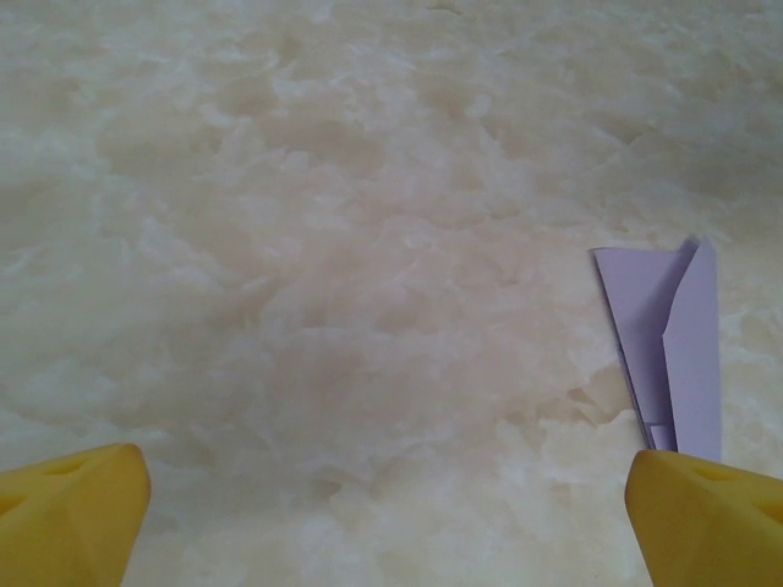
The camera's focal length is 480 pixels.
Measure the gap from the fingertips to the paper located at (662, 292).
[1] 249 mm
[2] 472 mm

1

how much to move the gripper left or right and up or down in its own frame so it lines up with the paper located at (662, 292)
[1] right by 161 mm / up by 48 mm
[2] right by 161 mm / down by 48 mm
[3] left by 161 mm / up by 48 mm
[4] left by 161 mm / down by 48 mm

2

